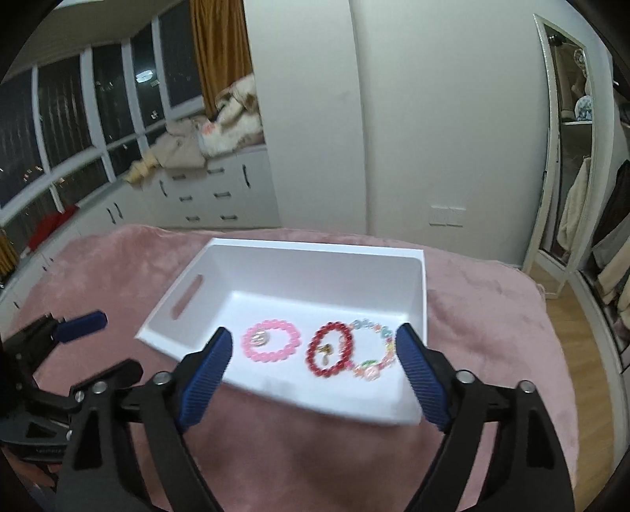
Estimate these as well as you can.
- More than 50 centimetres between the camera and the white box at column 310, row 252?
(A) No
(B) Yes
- (A)
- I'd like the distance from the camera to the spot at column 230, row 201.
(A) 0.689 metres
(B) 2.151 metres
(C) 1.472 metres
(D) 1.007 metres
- (C)
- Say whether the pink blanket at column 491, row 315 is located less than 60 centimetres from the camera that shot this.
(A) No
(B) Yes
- (B)
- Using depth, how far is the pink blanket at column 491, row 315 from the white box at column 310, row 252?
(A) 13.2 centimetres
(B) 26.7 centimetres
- (B)
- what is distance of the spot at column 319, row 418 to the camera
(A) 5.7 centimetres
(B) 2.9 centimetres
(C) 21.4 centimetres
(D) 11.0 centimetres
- (C)
